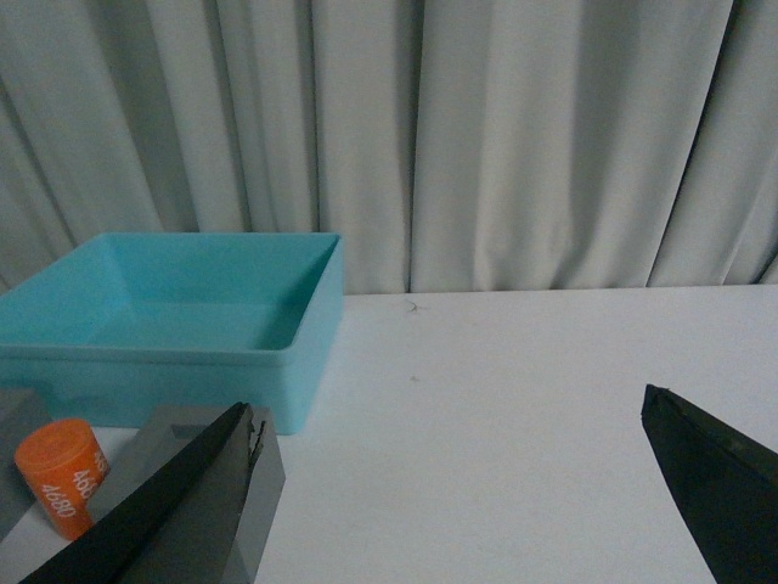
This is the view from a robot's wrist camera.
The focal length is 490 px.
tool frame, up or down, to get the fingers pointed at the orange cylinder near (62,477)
Down.
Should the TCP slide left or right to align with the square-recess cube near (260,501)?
Left.
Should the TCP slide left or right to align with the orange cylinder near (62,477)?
Left.
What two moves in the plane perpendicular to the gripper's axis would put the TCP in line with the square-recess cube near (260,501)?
Left by 10.0 centimetres / down by 22.7 centimetres.
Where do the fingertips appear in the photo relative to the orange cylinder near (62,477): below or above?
Above.
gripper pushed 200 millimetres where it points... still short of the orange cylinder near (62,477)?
No.
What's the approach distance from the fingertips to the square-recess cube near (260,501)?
14.8 centimetres.
